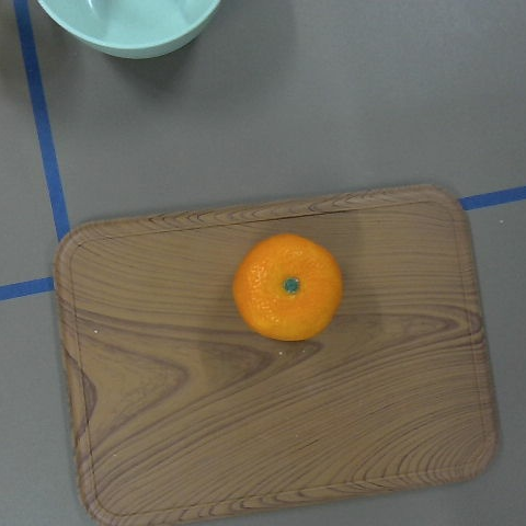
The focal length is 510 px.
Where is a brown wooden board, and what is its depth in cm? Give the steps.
Position in the image: (223, 439)
Edge pixels: (67, 381), (484, 331)
Apparent size = sqrt((484 - 67)**2 + (381 - 331)**2) = 420 px
Real size ~ 30.0 cm
Distance = focal length * real size / apparent size = 510 * 30.0 / 420 = 36.4 cm
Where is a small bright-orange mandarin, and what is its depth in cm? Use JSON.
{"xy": [287, 285], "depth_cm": 31.1}
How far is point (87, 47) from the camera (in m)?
0.37
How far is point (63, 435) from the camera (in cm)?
35.5
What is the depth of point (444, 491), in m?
0.37
